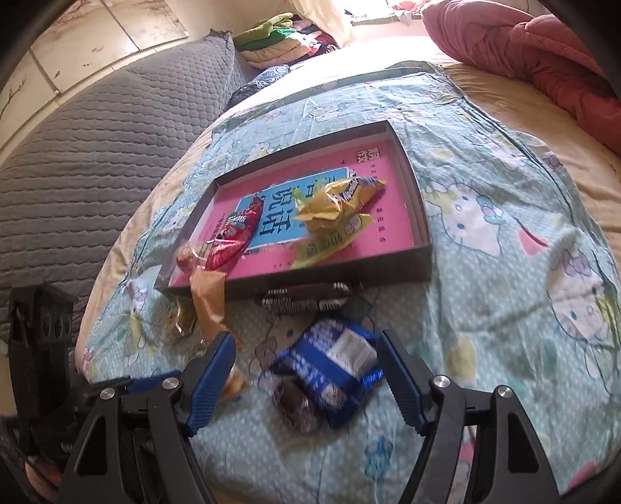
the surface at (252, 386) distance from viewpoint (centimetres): 17.0
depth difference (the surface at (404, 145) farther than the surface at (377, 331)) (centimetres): 10.8
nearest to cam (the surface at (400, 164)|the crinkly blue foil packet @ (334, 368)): crinkly blue foil packet @ (334, 368)
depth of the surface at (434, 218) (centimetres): 18.3
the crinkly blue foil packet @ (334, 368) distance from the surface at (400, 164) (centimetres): 21.5
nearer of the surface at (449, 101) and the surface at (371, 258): surface at (371, 258)
